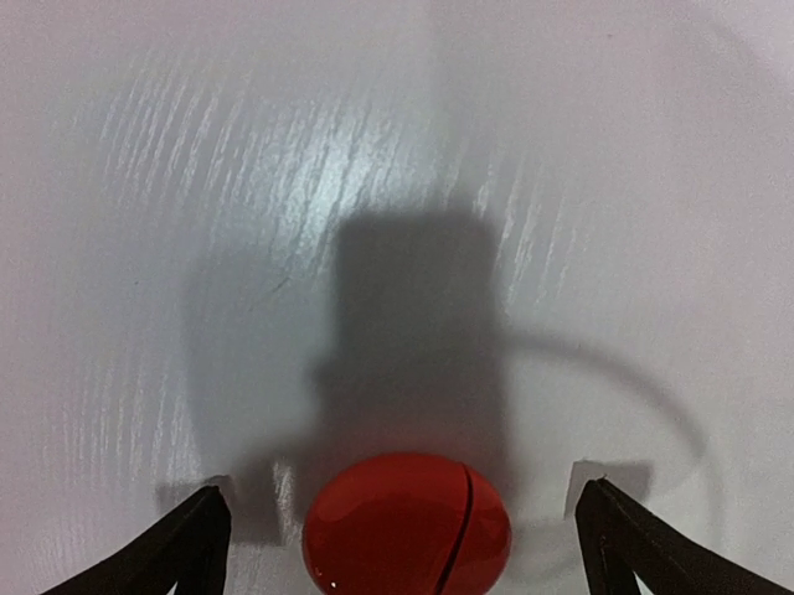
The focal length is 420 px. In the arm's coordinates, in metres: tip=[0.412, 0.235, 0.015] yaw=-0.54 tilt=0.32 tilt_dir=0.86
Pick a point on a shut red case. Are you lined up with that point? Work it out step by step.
Shut red case: at (397, 543)
Going straight down, the gripper lands at: (403, 514)
Error right in the image ≈ -0.001 m
Error up in the image ≈ -0.002 m
Image right, in the arm's axes = (cos(yaw), sin(yaw)) = (cos(-0.54), sin(-0.54)) = (0.858, -0.514)
Image up, in the arm's axes = (-sin(yaw), cos(yaw)) = (0.514, 0.858)
Move = error right × image right + error up × image up = -0.001 × (0.858, -0.514) + (-0.002) × (0.514, 0.858) = (-0.002, -0.001) m
Target = tip + move = (0.412, 0.235) + (-0.002, -0.001) = (0.410, 0.234) m
Distance to move = √((-0.002)² + (-0.001)²) = 0.002 m
Lined up (within 0.02 m)? 0.002 < 0.02, so yes
